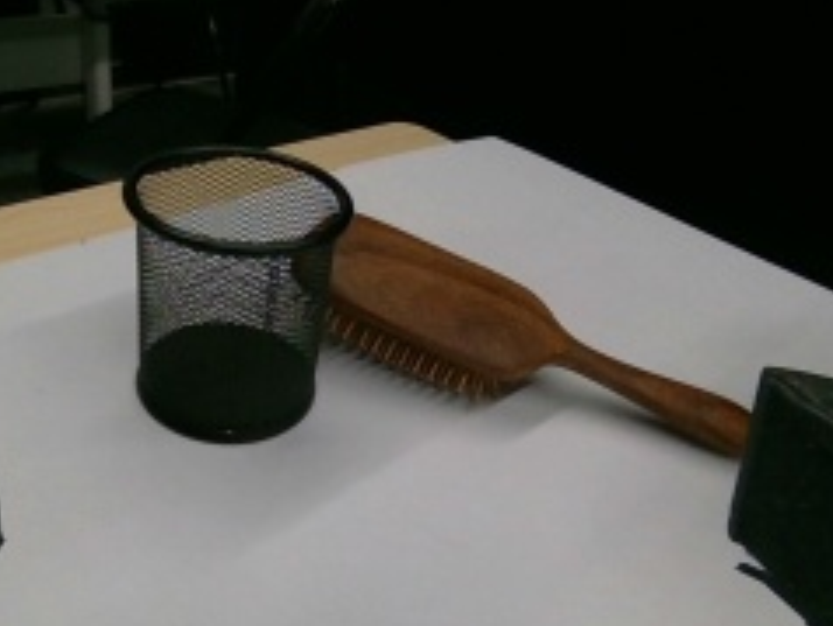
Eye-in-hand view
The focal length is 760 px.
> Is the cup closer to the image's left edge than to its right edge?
yes
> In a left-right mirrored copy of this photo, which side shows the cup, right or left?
right
